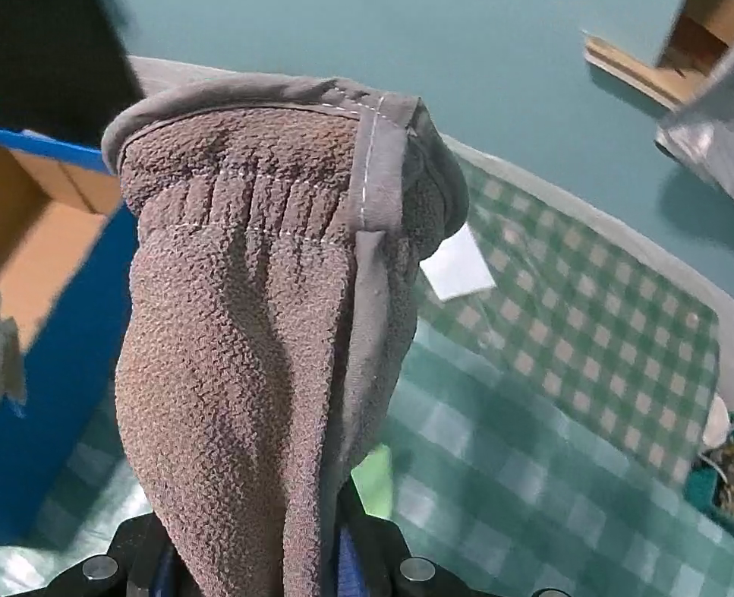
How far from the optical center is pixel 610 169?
71.4cm

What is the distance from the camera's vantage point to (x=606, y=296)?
0.779 m

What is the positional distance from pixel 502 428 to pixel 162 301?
0.305 meters

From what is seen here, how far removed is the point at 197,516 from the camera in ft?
0.245

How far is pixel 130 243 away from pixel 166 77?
95.7 centimetres

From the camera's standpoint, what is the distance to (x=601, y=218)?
2.628 ft

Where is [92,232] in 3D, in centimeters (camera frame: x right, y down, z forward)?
(-26.0, -7.1, 39.4)

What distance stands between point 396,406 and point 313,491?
0.261 m

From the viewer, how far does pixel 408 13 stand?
0.657 metres

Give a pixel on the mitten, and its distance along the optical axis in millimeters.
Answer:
[256,343], 85 millimeters

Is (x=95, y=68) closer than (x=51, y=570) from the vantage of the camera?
No

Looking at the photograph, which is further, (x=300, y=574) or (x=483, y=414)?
(x=483, y=414)

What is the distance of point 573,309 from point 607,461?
1.585 ft

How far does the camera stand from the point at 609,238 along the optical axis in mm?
816

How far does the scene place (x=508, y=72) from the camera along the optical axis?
0.671 meters

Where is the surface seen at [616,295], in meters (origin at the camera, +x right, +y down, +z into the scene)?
(0.466, -0.020, 0.780)

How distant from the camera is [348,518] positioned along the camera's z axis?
0.089 meters

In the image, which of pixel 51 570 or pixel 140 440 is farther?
pixel 51 570
